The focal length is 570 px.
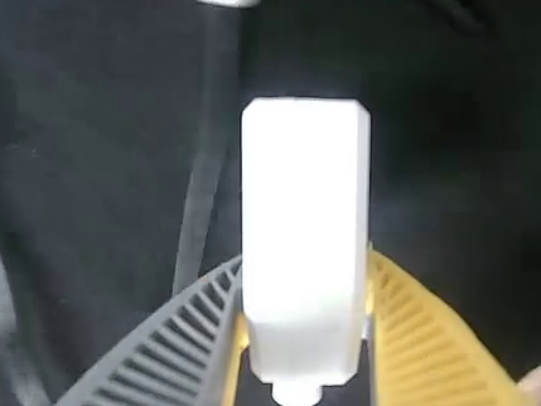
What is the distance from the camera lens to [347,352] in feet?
0.37

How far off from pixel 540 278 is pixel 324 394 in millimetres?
68

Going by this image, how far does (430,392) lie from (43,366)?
0.442 ft

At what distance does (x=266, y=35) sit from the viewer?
0.14 metres

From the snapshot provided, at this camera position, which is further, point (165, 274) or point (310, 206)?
point (165, 274)

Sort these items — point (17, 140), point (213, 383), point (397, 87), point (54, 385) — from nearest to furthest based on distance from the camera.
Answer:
1. point (213, 383)
2. point (397, 87)
3. point (17, 140)
4. point (54, 385)

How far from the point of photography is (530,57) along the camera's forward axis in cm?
12.8

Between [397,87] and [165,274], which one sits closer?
[397,87]

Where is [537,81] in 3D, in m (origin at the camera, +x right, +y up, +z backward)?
(0.062, 0.028, -0.130)

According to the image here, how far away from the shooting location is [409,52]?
0.13 meters

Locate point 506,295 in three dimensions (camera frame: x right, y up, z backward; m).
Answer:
(0.062, -0.024, -0.148)

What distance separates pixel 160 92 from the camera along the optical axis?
14.8 centimetres

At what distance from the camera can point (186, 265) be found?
0.535 feet

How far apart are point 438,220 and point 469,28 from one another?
4.7cm

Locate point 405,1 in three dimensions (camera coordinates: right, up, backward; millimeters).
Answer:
(31, 46, -130)

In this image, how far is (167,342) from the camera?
0.336 ft

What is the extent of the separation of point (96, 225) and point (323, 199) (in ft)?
0.28

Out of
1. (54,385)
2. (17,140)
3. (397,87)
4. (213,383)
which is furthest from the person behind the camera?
(54,385)

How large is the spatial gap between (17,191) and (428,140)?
113 millimetres

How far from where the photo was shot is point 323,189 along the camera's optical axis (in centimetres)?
10.3

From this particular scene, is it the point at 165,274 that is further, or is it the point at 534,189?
the point at 165,274

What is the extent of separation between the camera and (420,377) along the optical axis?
9.5 cm
